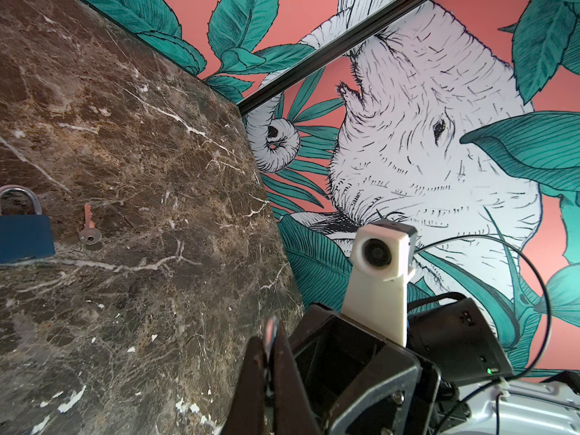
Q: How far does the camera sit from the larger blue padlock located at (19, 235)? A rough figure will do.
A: It's 0.19 m away.
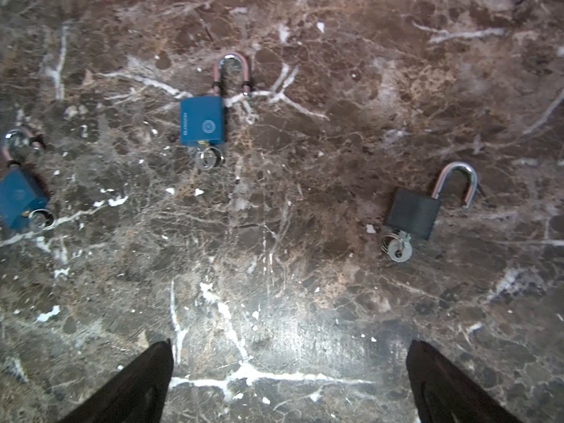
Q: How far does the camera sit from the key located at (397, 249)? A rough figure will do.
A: It's 0.17 m away.
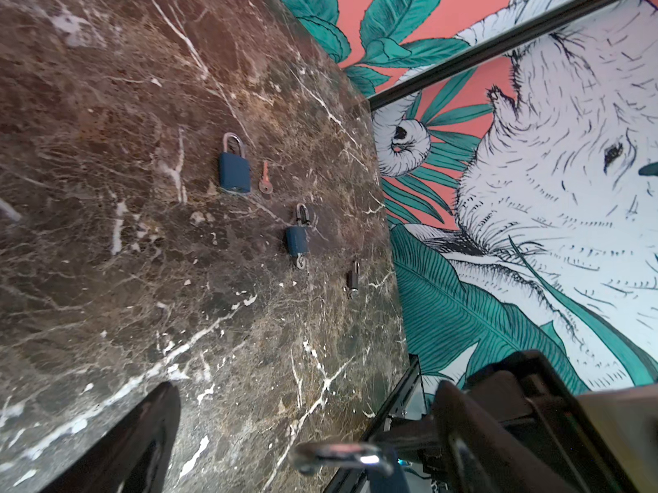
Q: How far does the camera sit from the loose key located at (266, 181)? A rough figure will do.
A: It's 0.35 m away.
